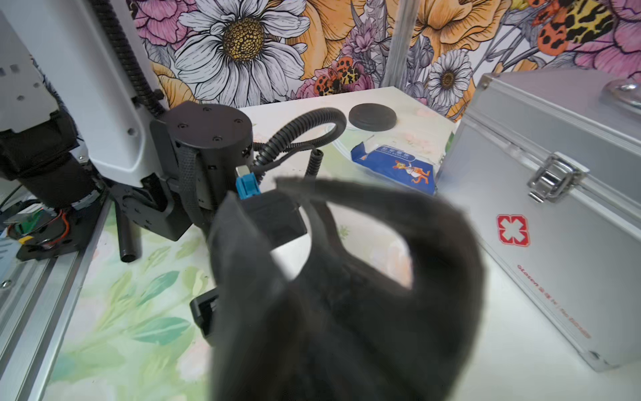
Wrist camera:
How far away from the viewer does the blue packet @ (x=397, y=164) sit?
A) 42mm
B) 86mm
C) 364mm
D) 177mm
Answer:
C
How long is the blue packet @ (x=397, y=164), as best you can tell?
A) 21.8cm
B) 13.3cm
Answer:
B
